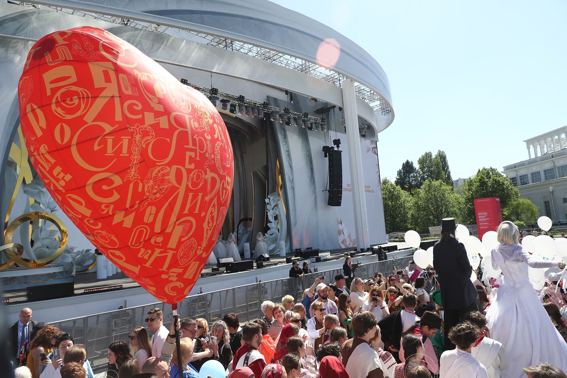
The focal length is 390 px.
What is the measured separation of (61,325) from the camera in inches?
246

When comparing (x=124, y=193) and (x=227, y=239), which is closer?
(x=124, y=193)

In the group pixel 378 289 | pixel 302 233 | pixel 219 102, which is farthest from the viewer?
pixel 302 233

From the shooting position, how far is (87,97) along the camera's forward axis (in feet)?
8.25

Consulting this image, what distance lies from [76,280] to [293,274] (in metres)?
7.85

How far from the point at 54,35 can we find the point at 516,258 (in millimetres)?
4511

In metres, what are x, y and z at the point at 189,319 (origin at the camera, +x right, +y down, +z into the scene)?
(-0.95, 1.31, 3.96)

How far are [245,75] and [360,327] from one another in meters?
17.6

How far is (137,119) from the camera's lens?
2.52 metres

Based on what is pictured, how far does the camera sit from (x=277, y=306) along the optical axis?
484cm

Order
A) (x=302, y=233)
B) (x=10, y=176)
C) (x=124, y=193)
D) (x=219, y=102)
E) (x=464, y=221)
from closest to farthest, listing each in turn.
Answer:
(x=124, y=193) < (x=10, y=176) < (x=219, y=102) < (x=302, y=233) < (x=464, y=221)

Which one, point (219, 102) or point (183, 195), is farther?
point (219, 102)

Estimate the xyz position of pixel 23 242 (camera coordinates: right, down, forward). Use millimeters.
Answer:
(-8564, 1759, 12922)

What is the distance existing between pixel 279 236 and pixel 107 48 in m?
20.1

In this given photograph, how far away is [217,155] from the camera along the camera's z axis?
2869mm

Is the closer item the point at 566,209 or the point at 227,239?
the point at 227,239

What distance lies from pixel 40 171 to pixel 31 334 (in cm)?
376

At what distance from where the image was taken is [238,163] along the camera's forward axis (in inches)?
1065

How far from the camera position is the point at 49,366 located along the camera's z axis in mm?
3457

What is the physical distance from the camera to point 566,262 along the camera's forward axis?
6602mm

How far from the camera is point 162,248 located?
265 centimetres

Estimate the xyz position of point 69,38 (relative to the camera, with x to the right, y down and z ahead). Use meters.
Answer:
(-1.46, -1.03, 2.68)

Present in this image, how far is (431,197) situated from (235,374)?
4708 cm
